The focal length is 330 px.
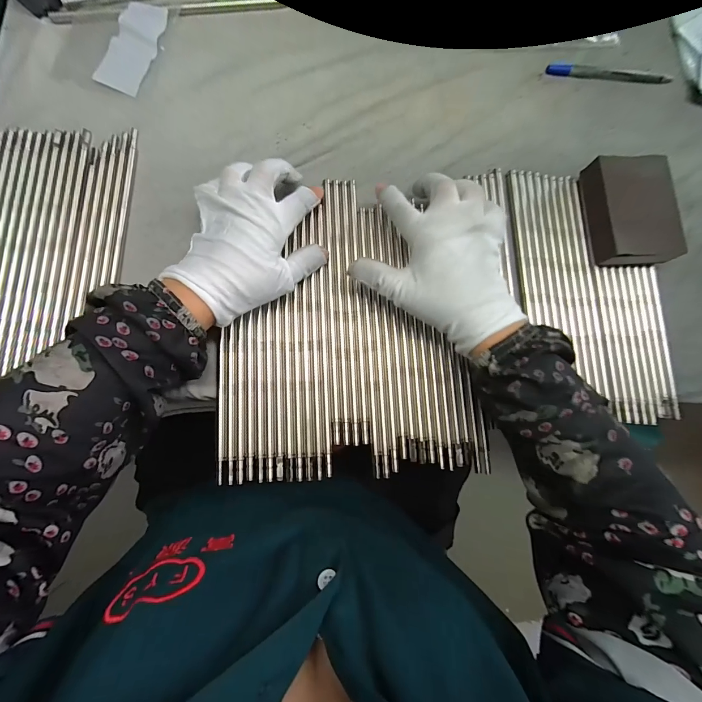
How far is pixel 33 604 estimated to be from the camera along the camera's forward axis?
0.169m

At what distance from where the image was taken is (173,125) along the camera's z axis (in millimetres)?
318

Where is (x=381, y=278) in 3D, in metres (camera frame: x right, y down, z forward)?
(0.023, -0.056, 0.254)

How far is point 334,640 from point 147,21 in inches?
20.57

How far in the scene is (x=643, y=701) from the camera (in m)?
0.143

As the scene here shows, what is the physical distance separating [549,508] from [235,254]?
11.13 inches

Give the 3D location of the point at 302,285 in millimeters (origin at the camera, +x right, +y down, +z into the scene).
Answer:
(-43, -59, 294)

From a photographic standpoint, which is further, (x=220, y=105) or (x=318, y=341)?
(x=220, y=105)

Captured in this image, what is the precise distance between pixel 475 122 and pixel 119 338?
1.225 ft

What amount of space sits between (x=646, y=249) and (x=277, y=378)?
1.150 ft

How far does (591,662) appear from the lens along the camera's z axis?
0.542 ft

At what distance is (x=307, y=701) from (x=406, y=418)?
0.180 m

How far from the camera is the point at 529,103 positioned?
341 millimetres

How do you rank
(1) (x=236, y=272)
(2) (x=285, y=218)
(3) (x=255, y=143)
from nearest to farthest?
(1) (x=236, y=272)
(2) (x=285, y=218)
(3) (x=255, y=143)

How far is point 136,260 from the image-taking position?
0.957 feet

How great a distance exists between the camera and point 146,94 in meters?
0.317

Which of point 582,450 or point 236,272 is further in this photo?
point 236,272

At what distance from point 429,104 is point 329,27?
13.5 centimetres

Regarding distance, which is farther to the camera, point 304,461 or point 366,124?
point 366,124

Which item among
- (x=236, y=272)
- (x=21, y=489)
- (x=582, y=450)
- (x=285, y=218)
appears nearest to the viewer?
(x=21, y=489)

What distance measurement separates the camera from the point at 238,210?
25.4 cm

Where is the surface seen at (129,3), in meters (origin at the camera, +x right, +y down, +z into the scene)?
(-0.216, -0.339, 0.322)

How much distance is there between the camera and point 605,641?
16.6 cm
